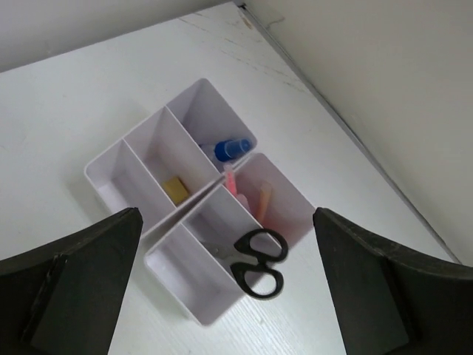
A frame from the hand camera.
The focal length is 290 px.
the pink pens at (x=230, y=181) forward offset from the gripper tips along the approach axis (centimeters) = 10
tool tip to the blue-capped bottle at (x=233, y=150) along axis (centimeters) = 13
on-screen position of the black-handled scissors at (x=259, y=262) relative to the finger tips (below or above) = below
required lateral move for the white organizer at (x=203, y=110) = left
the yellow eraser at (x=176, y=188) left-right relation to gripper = left
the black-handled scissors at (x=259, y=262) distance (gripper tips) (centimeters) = 14
